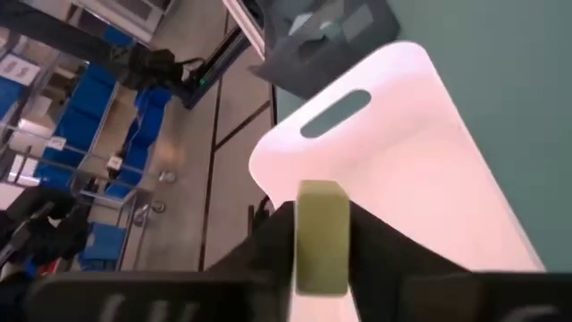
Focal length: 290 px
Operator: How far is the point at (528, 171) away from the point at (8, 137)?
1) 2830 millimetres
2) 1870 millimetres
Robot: 1)
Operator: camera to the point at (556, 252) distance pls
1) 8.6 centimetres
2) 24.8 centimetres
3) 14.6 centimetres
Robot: 3)
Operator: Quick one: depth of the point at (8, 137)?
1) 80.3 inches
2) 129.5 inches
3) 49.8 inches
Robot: 1)
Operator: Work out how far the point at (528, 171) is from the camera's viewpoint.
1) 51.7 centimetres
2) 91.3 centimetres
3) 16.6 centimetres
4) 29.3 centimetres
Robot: 3)
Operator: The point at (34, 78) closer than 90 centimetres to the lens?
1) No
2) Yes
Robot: 1)
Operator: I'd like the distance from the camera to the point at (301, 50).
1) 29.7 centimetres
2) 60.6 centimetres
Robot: 1)
